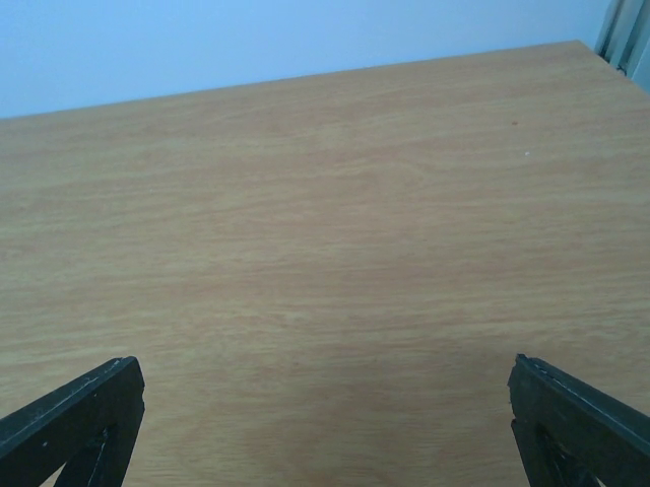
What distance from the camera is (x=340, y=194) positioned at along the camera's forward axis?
0.897 feet

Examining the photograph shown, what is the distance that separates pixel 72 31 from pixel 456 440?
475mm

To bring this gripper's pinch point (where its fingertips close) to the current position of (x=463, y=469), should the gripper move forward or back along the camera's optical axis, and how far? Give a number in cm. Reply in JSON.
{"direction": "forward", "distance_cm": 5.2}

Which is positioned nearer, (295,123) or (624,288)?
(624,288)

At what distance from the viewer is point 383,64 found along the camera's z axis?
414 millimetres

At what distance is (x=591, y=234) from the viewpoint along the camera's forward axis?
21.9 cm

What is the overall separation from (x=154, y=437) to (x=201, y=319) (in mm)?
61

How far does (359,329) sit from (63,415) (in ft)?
0.472

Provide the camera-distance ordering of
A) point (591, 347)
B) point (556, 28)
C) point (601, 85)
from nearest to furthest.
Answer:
point (591, 347), point (601, 85), point (556, 28)

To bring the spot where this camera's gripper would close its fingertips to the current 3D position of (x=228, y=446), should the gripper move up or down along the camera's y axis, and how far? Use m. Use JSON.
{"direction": "down", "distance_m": 0.052}

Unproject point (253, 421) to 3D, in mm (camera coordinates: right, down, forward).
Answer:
(-30, 78, 171)

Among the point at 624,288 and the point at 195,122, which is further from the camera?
the point at 195,122

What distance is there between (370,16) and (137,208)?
0.279m

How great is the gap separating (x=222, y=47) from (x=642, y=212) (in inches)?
14.90

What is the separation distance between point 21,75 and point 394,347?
0.479 m

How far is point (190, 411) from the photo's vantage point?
6.99 inches

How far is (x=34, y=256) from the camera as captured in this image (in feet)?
0.887

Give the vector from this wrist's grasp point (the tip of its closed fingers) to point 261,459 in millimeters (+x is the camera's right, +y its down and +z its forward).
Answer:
(-25, 54, 64)

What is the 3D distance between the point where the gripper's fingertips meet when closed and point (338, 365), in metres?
0.092

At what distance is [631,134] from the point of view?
0.912ft

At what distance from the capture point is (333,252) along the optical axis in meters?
0.236

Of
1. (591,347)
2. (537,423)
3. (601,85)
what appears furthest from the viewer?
(601,85)

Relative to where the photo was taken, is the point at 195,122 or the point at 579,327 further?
the point at 195,122

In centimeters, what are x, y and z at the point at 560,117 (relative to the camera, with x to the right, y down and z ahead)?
(18.4, -9.5, 30.5)

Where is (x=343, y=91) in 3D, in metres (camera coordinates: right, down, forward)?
(0.021, -0.144, 0.385)

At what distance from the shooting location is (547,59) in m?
0.378

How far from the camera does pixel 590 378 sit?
16.5cm
